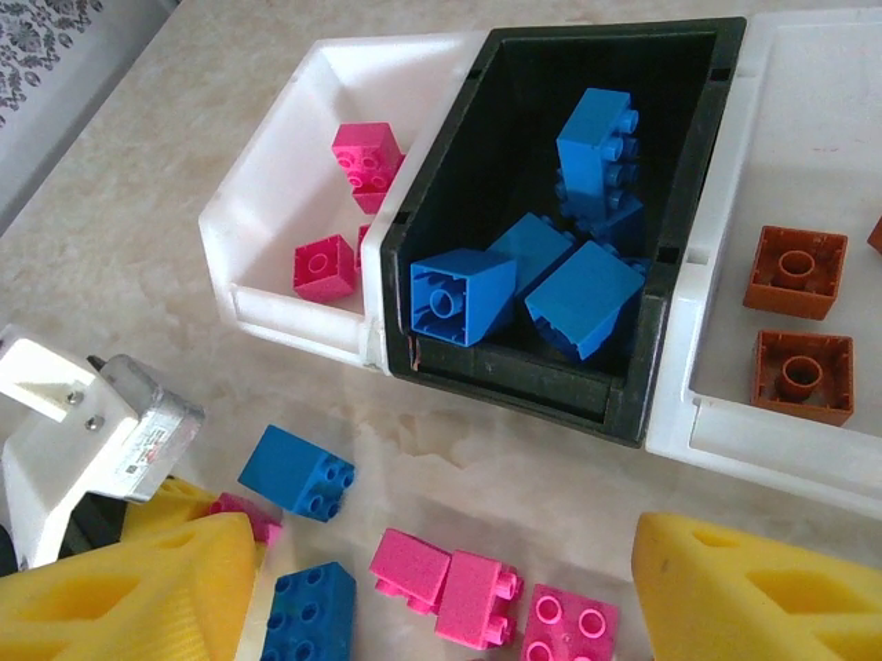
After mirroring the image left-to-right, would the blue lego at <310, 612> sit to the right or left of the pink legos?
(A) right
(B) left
(A) right

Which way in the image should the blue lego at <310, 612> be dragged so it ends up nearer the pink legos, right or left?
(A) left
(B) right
(B) right

